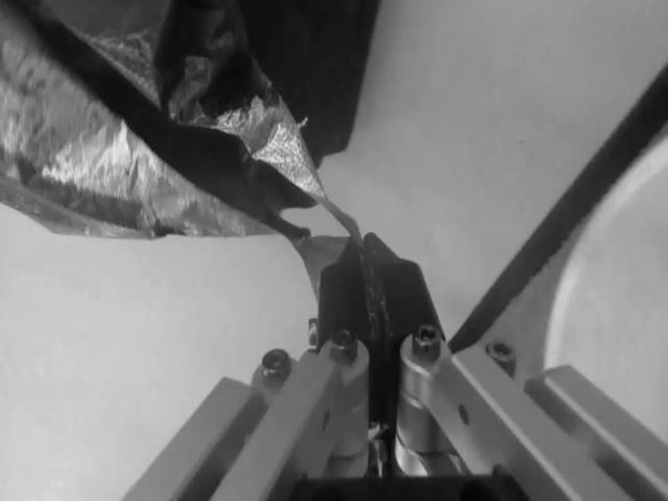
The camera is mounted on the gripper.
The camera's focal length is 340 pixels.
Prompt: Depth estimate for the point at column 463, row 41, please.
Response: around 35.6 centimeters

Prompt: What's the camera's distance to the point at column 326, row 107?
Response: around 32.6 centimeters

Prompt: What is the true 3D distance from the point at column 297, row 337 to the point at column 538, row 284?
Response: around 42.7 centimeters

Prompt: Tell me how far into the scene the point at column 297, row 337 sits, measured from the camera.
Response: around 59.7 centimeters

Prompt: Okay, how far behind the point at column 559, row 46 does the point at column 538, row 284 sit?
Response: around 21.5 centimeters

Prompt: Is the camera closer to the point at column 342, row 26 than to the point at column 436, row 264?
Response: yes

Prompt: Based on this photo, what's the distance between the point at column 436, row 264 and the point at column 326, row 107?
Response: around 30.6 centimeters

